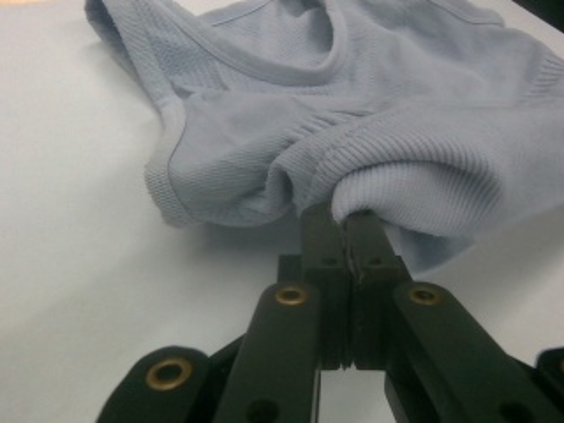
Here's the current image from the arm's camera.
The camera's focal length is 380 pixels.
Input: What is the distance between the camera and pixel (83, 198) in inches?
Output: 7.5 inches.
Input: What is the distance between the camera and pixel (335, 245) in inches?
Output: 3.5 inches.
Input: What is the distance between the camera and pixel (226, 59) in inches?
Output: 9.3 inches.
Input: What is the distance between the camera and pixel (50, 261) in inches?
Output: 6.6 inches.
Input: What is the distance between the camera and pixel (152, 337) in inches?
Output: 6.2 inches.
